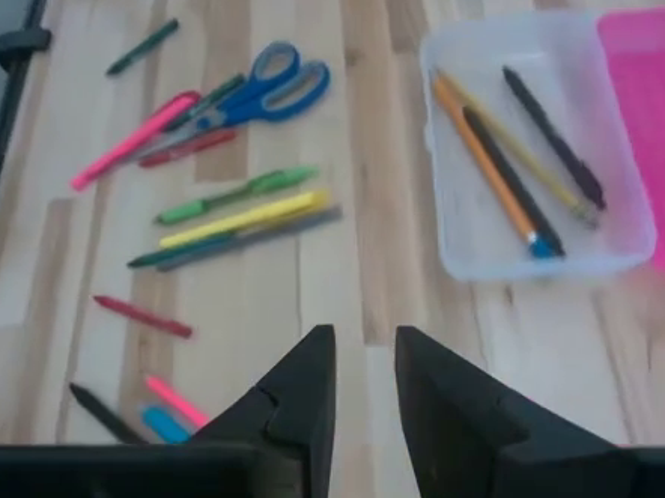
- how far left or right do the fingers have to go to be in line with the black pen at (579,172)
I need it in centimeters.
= 17.8 right
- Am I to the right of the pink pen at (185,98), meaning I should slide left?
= yes
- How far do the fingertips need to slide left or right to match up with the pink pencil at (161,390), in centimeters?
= 12.0 left
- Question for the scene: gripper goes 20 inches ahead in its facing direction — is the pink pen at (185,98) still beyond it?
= no
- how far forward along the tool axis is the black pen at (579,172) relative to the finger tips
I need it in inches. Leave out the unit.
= 10.1
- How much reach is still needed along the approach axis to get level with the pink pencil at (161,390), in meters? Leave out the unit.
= 0.191
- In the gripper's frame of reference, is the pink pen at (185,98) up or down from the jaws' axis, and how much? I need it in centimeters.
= 3.9 up
